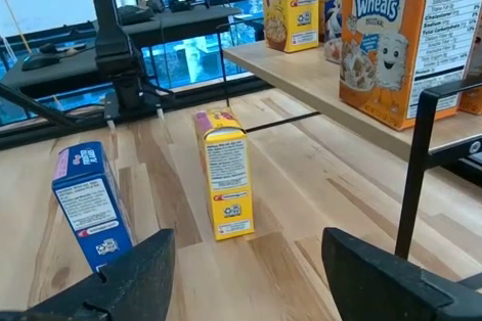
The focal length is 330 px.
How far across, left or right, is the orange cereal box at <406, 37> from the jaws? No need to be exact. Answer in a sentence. It's 4 inches right.
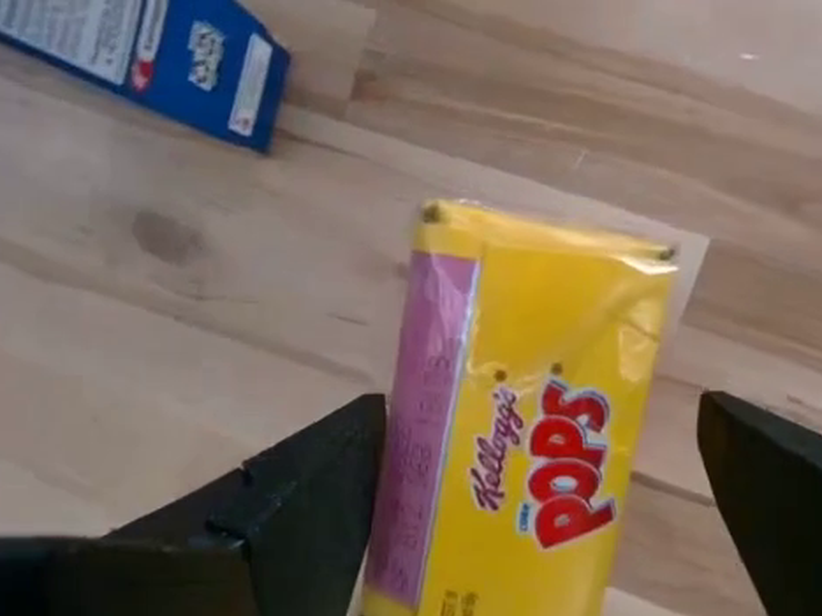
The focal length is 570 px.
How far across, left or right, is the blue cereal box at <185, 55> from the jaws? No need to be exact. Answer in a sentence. It's 4 inches left.
